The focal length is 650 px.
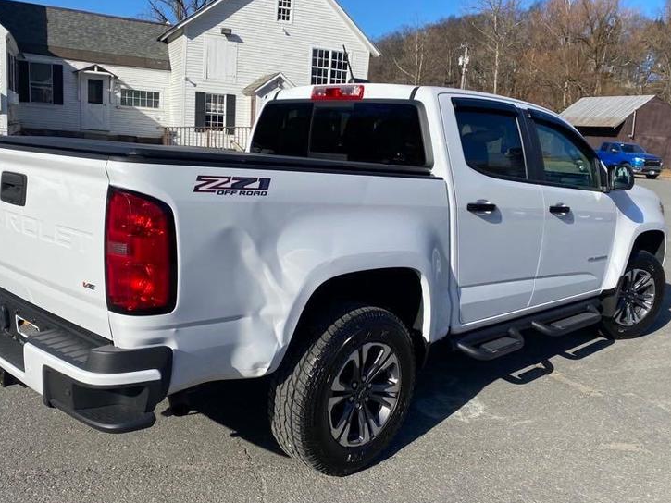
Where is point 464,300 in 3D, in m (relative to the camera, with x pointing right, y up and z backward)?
(0.78, -0.30, -3.89)

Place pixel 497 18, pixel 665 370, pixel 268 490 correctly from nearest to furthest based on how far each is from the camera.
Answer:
pixel 268 490
pixel 665 370
pixel 497 18

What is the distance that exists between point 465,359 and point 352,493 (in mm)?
2307

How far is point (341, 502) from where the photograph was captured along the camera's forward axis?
122 inches

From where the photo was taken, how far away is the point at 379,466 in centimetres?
347

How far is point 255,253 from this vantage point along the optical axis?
2.77 metres

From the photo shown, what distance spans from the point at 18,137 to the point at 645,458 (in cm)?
387

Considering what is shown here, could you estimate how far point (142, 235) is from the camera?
2.48m

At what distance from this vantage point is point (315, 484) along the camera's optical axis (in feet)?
10.6

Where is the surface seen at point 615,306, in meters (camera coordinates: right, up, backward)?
(2.41, -0.47, -5.45)

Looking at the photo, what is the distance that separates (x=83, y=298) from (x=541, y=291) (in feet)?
10.2

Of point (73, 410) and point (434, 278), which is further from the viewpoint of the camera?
point (434, 278)

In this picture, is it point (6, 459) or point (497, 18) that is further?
point (497, 18)

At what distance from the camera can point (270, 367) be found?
2.92 meters

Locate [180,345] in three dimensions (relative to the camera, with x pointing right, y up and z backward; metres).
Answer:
(-0.62, -0.38, -2.63)

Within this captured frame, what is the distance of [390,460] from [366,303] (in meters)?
0.90

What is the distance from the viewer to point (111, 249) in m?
2.52

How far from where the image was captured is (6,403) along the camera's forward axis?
3941 millimetres

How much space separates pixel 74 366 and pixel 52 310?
0.49 metres

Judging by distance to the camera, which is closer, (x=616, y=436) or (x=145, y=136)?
(x=616, y=436)

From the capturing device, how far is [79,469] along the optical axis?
10.7ft

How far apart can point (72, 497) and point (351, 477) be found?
1340 mm

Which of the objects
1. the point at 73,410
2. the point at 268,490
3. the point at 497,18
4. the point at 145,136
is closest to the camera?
the point at 73,410
